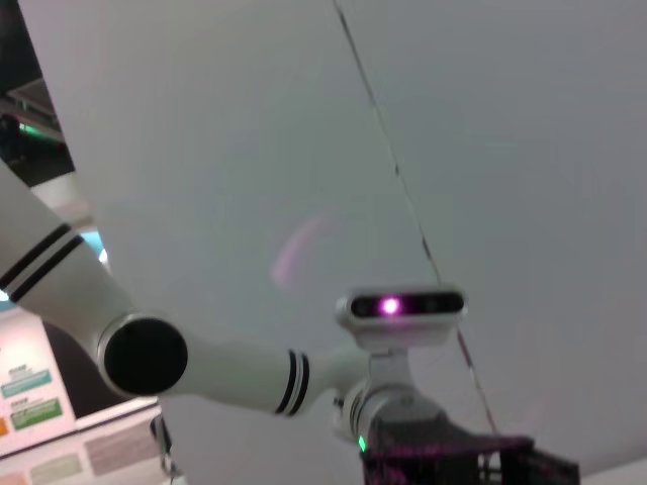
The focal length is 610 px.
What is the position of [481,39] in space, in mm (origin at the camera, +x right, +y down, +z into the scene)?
(190, -257, 776)

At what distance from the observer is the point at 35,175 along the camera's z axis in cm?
408.4

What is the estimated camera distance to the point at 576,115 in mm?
776

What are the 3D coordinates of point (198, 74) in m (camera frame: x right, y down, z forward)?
(-0.171, -0.221, 0.799)

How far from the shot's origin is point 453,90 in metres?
0.783

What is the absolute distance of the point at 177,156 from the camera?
80.7 centimetres

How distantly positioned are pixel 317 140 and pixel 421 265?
0.690ft

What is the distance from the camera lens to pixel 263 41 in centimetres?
79.2

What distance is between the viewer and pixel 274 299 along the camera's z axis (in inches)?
31.83

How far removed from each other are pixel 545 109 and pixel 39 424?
4139mm

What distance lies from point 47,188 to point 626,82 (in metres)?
4.013

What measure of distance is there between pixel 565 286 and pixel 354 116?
0.347 meters

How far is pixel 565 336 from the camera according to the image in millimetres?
785

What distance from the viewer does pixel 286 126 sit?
2.618 ft

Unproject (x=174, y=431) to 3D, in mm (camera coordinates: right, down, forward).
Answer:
(-207, 250, 820)

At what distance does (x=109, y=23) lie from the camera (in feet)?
2.618

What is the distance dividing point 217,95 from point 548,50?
1.386ft

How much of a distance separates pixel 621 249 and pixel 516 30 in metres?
0.305
